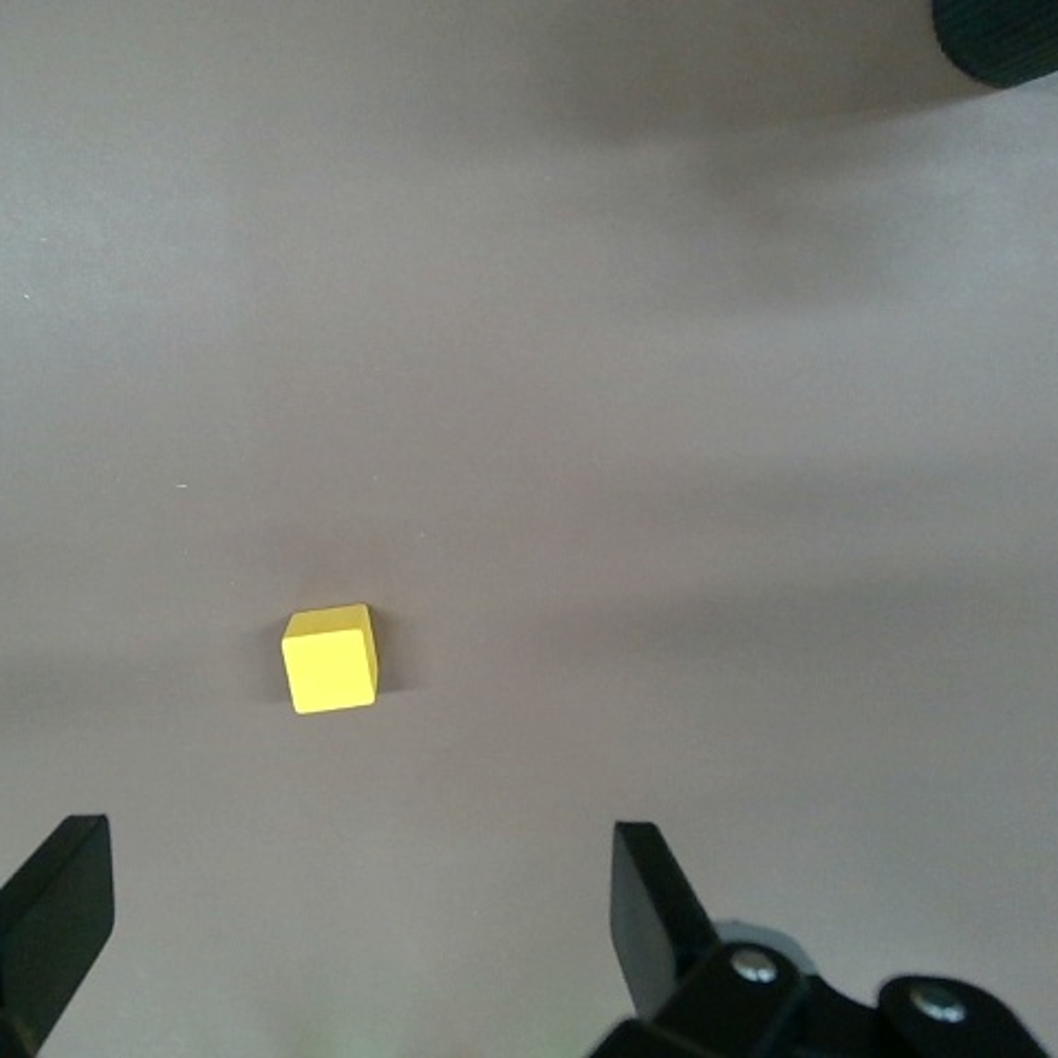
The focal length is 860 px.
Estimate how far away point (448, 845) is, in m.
0.597
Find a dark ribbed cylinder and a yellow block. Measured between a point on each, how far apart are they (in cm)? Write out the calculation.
Dark ribbed cylinder: pixel (1006, 42), depth ~ 42.4 cm
Yellow block: pixel (329, 651), depth ~ 49.6 cm
Gap across the image ~ 46.8 cm
Depth gap = 49.6 - 42.4 = 7.2 cm
Total distance = sqrt(gap across the image**2 + depth gap**2) = sqrt(46.8**2 + 7.2**2) = 47.4 cm
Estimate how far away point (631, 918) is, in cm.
13.5
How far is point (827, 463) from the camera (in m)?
0.529
